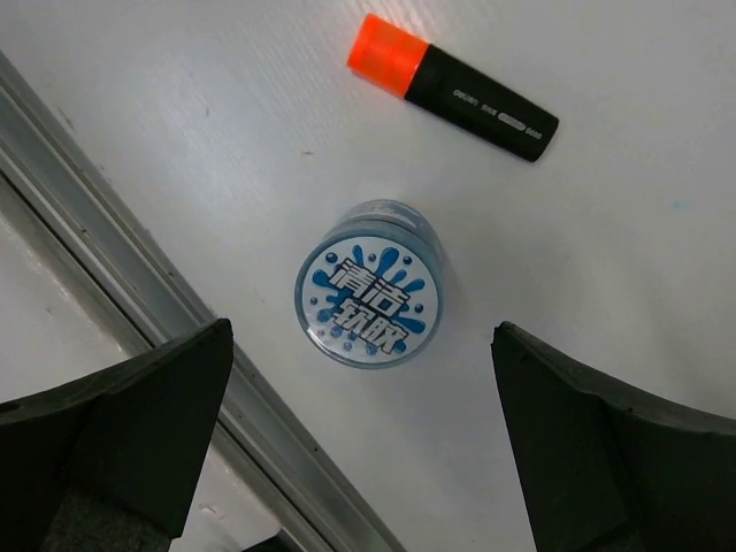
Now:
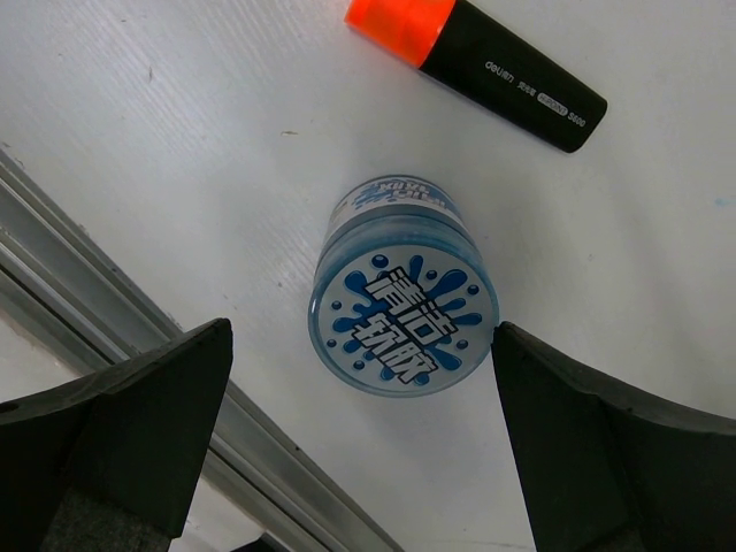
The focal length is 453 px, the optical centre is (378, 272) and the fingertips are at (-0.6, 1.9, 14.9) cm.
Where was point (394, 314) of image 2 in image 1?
[358, 297]
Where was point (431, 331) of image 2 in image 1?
[391, 303]
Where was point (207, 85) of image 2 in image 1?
[247, 118]
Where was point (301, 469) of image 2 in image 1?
[320, 471]
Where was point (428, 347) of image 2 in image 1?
[394, 318]
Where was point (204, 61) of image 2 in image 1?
[246, 101]
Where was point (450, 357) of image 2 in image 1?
[414, 321]
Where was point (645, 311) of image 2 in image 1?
[625, 308]
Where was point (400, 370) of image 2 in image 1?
[380, 343]
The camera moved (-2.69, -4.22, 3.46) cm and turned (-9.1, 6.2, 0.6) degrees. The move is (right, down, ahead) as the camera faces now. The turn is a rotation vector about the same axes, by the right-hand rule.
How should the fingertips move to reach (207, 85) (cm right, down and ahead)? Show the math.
Same point in image 1: (247, 118)
Lens distortion: small
With the camera's turn undone = (247, 118) rotated by (9.1, -6.2, -0.6) degrees = (178, 26)
Shift in y = 26 - 85 = -59 px
Pixels from centre = 26 - 272 = -246 px
Depth = (focal length * move down - pixels from centre * move ahead) / shift = (453 * (-4.22) - (-246) * 3.46) / (-59) = (-1911.66 - (-851.16)) / (-59) = -1060.5 / (-59) = 18.0 cm
Right of the camera = (x - centre x) * depth / focal length = (207 - 378) * 18.0 / 453 = -6.8 cm
Down from the camera = (y - centre y) * depth / focal length = (85 - 272) * 18.0 / 453 = -7.4 cm
Offset = (right, down, depth) - fingertips = (-6.8, -7.4, 18.0) - (-0.6, 1.9, 14.9) = (-6.2, -9.3, 3.1) cm
Between the fingers? no
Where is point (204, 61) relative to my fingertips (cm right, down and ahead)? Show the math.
Same point in image 1: (246, 101)
Lens distortion: small
With the camera's turn undone = (246, 101) rotated by (9.1, -6.2, -0.6) degrees = (175, 5)
Shift in y = 5 - 61 = -56 px
Pixels from centre = 5 - 272 = -267 px
Depth = (focal length * move down - pixels from centre * move ahead) / shift = (453 * (-4.22) - (-267) * 3.46) / (-56) = (-1911.66 - (-923.82)) / (-56) = -987.84 / (-56) = 17.6 cm
Right of the camera = (x - centre x) * depth / focal length = (204 - 378) * 17.6 / 453 = -6.8 cm
Down from the camera = (y - centre y) * depth / focal length = (61 - 272) * 17.6 / 453 = -8.2 cm
Offset = (right, down, depth) - fingertips = (-6.8, -8.2, 17.6) - (-0.6, 1.9, 14.9) = (-6.2, -10.1, 2.7) cm
Between the fingers? no
